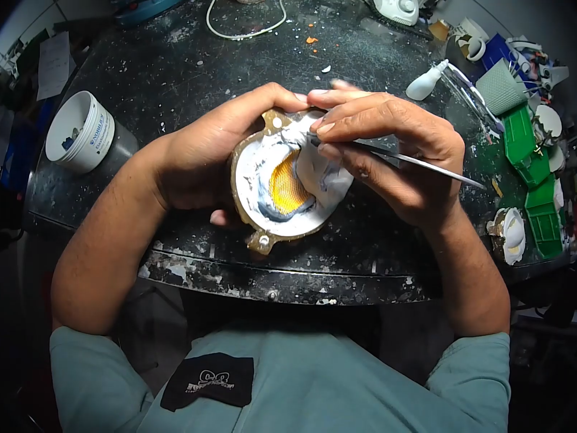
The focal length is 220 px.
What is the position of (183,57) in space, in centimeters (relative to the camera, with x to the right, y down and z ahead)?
(-14.9, -22.2, 22.6)

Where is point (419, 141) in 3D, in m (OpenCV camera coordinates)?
(0.075, -0.042, 0.106)

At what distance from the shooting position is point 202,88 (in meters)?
0.23

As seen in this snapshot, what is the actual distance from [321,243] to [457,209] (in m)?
0.13

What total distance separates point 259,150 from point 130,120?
0.690 feet

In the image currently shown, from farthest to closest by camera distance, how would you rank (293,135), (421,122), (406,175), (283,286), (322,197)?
(283,286) > (322,197) > (293,135) > (406,175) > (421,122)

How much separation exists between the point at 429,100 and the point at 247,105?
303 millimetres

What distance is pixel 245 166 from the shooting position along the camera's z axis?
0.14 meters

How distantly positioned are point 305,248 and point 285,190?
73 millimetres

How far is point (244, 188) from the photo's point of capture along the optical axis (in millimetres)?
140

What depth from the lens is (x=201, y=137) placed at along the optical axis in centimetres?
12.2

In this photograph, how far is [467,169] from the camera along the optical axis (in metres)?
0.25

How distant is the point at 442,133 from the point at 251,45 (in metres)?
0.28

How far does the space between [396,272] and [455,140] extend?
0.17m

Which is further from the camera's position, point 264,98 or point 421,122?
point 264,98

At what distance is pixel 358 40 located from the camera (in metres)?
0.26

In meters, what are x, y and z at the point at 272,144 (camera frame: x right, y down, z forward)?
(-0.011, -0.050, 0.150)

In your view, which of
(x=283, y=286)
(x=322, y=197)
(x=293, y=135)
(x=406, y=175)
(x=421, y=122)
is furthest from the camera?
(x=283, y=286)

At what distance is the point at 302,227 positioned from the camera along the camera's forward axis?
17.5 cm

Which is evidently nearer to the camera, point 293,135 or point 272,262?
point 293,135

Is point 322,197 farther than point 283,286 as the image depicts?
No

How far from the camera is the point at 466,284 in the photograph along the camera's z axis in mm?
164

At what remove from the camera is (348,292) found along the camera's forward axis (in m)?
0.22
